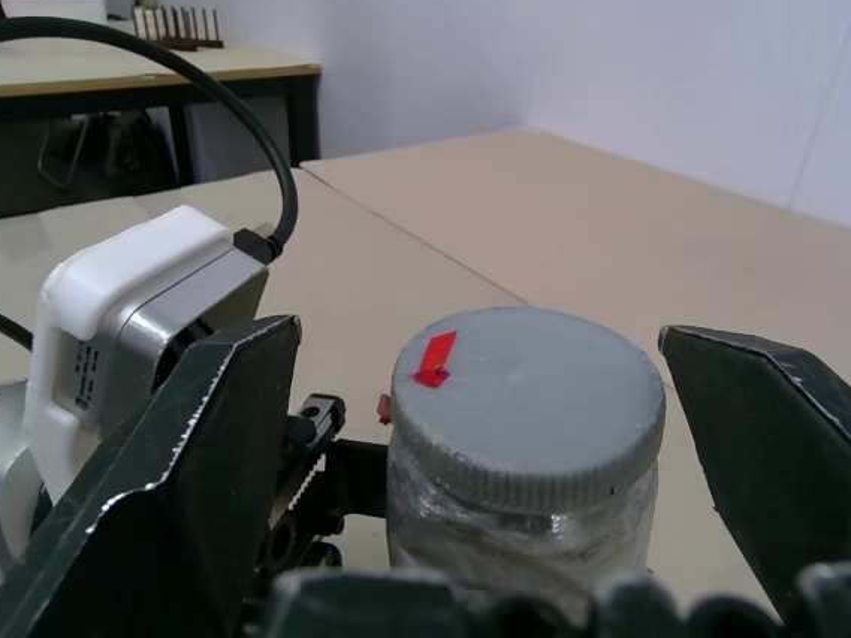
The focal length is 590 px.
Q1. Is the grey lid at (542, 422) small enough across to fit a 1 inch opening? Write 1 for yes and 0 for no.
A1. 0

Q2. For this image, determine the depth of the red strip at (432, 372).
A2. ~3.8 inches.

